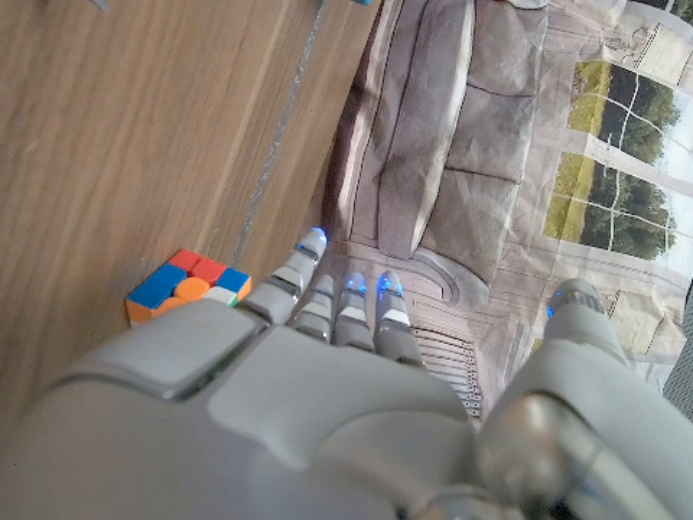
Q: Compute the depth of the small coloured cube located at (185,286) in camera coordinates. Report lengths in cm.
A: 23.6 cm
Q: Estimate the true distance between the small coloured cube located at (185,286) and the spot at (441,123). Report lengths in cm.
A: 57.5 cm
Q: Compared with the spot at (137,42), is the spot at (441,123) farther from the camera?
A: yes
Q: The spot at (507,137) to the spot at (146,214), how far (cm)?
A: 60.7 cm
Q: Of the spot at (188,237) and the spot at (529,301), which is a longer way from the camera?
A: the spot at (529,301)
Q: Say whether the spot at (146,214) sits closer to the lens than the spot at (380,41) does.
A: yes
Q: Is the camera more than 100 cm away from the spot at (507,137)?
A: no
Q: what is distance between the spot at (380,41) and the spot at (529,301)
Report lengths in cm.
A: 55.9 cm
